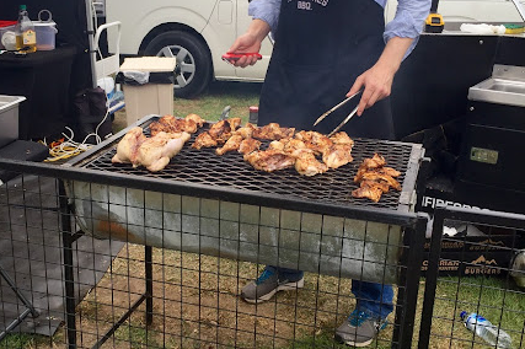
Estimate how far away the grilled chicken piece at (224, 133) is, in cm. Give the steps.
Edges: (211, 138), (241, 120)
Physical span ~ 15.1 cm
Span in pixels = sqrt((241 - 211)**2 + (138 - 120)**2) = 35 px
Focal length ~ 650 px
Distance from the camera = focal length * physical span / span in pixels = 650 * 15.1 / 35 = 280.4 cm
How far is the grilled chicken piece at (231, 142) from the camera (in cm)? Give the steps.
Edges: (217, 154), (240, 132)
Physical span ~ 13.4 cm
Span in pixels = sqrt((240 - 217)**2 + (154 - 132)**2) = 32 px
Distance from the camera = focal length * physical span / span in pixels = 650 * 13.4 / 32 = 272.2 cm
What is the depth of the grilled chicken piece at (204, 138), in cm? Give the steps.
Edges: (191, 147), (212, 134)
Physical span ~ 10.4 cm
Span in pixels = sqrt((212 - 191)**2 + (147 - 134)**2) = 25 px
Distance from the camera = focal length * physical span / span in pixels = 650 * 10.4 / 25 = 270.4 cm
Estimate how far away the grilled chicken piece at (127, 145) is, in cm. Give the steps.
Edges: (139, 126), (121, 164)
Physical span ~ 15.8 cm
Span in pixels = sqrt((139 - 121)**2 + (164 - 126)**2) = 42 px
Distance from the camera = focal length * physical span / span in pixels = 650 * 15.8 / 42 = 244.5 cm
